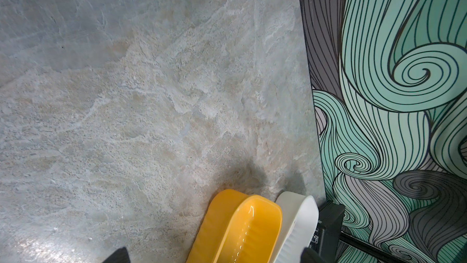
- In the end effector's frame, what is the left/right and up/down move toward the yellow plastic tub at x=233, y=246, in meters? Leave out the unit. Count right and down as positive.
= 0.042, 0.244
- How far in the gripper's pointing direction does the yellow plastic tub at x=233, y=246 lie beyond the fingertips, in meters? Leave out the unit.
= 0.188
